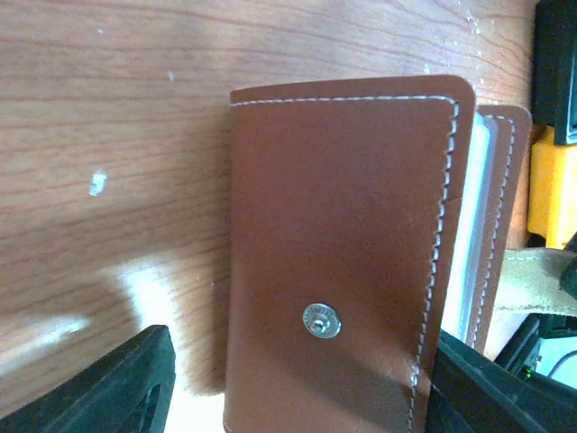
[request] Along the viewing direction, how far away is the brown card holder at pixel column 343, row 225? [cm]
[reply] 8.0 cm.
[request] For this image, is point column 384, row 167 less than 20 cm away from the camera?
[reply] Yep.
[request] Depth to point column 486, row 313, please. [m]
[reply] 0.111 m.
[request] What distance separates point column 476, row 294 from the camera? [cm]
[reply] 10.9 cm.
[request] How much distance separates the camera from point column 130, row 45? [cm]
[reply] 8.6 cm.
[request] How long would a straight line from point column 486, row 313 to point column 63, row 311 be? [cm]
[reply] 12.2 cm.
